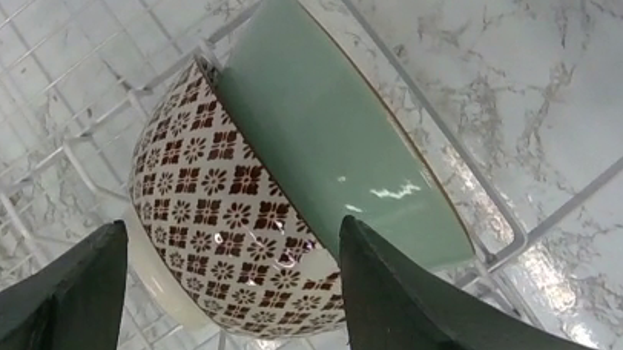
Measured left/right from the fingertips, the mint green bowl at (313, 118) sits 2.3 cm right.
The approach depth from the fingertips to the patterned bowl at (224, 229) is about 1.6 cm.
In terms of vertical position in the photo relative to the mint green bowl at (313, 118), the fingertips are further down.
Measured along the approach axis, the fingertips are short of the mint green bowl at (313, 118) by 3.6 cm.
